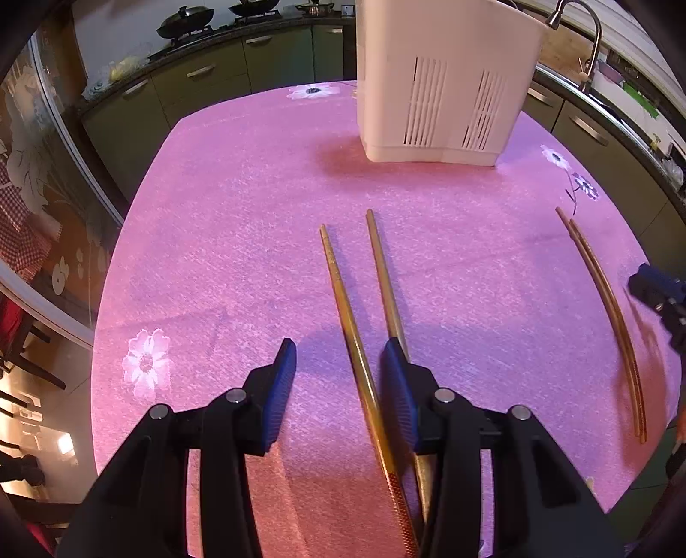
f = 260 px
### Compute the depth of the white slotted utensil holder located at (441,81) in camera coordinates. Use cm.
13.4 centimetres.

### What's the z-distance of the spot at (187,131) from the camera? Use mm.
260 millimetres.

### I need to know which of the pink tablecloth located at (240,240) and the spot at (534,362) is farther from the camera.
The pink tablecloth located at (240,240).

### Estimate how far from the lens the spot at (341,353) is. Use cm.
12.6 centimetres.

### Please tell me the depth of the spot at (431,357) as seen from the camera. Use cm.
12.5 centimetres.

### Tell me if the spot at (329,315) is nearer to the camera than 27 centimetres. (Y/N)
Y.

